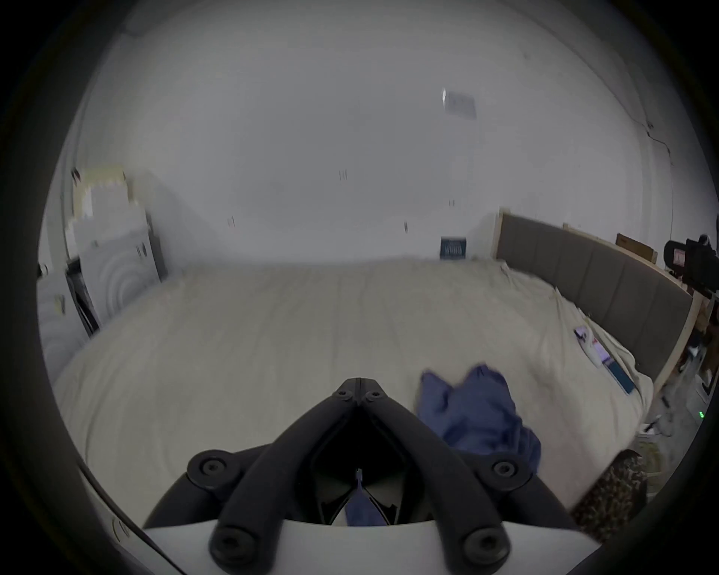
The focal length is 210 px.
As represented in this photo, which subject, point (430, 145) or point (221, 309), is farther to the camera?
point (430, 145)

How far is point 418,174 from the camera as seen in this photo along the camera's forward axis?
1010mm

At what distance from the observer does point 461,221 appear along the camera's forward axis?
3.717 ft

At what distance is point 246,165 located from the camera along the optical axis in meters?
0.909

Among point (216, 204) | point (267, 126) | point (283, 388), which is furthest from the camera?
point (216, 204)

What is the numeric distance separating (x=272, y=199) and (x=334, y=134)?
18.56 inches

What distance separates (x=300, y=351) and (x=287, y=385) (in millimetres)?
104

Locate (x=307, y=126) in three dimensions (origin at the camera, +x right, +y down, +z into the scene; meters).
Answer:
(-0.271, -0.828, 0.861)

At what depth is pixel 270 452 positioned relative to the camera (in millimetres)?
50

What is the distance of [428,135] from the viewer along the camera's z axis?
3.007 ft

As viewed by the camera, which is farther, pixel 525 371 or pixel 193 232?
pixel 193 232

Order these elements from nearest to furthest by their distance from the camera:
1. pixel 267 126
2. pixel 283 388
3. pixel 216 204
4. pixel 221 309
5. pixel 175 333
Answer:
pixel 283 388
pixel 175 333
pixel 221 309
pixel 267 126
pixel 216 204

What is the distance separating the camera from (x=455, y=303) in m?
0.673

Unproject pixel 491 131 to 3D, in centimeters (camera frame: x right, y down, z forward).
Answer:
(80.5, -95.8, 89.5)

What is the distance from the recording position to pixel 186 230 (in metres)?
1.002

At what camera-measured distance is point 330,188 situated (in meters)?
1.012

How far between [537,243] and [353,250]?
97.0cm

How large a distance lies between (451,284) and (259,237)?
1007 mm

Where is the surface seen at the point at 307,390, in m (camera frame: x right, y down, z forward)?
(-0.102, 0.198, 0.372)

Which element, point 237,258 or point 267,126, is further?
point 237,258

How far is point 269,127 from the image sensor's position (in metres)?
0.835

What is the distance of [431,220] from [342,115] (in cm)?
75.7

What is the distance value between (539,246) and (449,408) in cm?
91.7
